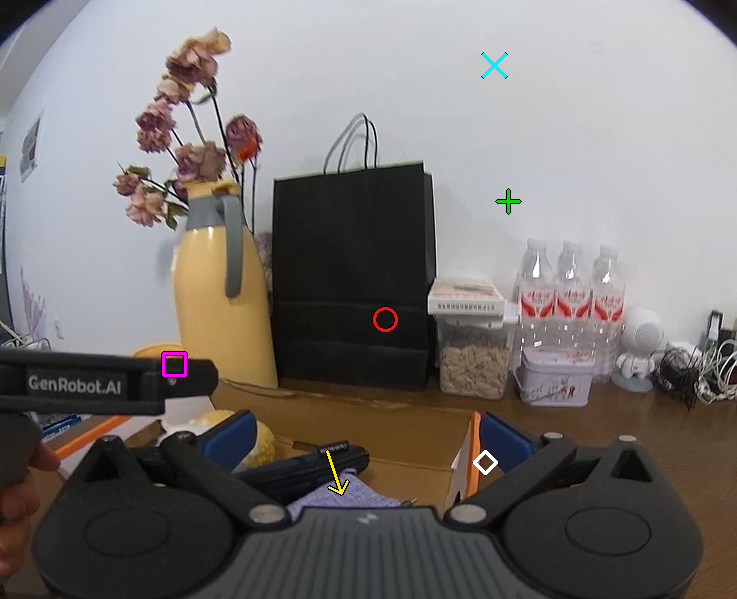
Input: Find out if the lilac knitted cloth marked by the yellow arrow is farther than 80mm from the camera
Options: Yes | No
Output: Yes
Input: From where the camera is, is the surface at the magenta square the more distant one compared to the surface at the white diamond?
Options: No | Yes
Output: No
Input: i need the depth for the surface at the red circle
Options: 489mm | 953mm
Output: 489mm
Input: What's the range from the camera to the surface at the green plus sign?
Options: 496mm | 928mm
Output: 496mm
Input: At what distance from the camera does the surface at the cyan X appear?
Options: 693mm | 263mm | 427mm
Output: 427mm
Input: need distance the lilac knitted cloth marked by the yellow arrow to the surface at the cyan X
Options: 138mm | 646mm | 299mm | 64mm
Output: 646mm
